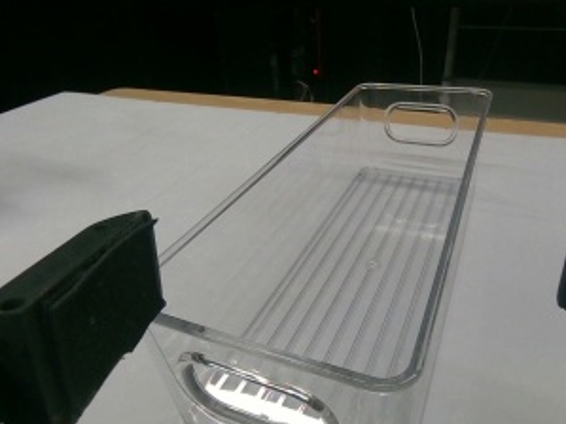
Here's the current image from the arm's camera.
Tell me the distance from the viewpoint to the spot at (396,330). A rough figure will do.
20 centimeters.

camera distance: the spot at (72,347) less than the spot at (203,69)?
Yes.

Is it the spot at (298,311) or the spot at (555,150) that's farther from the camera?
The spot at (555,150) is further.

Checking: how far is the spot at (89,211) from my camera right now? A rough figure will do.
Estimated at 35 centimeters.

